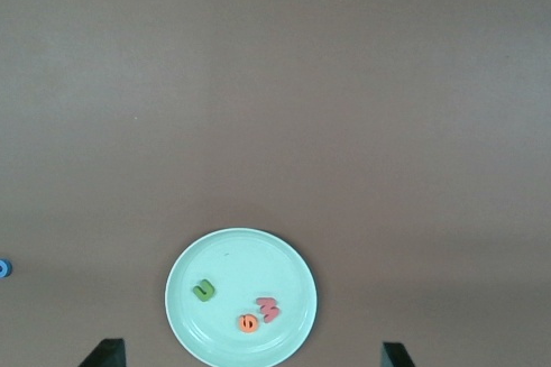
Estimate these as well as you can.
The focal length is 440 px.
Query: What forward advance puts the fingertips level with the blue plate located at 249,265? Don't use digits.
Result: Forty-one centimetres
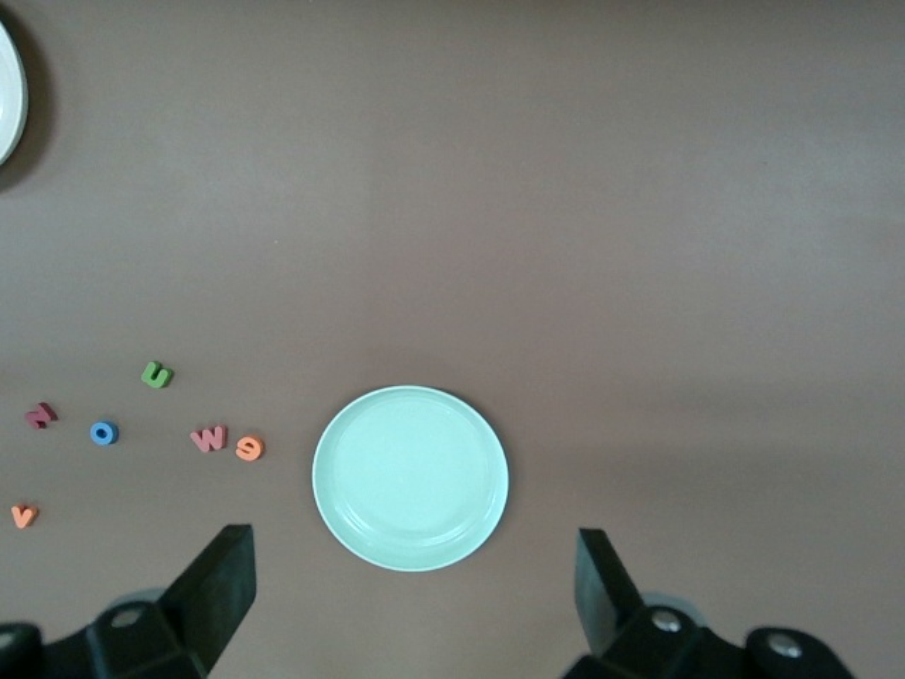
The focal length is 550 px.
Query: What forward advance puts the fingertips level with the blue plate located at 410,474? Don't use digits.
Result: Thirty-nine centimetres
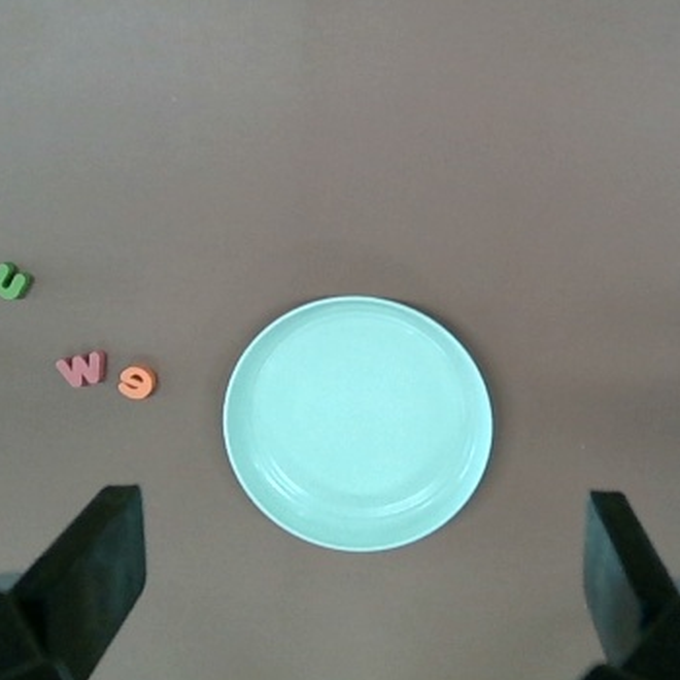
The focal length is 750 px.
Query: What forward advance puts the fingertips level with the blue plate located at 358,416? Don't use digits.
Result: Thirty-nine centimetres
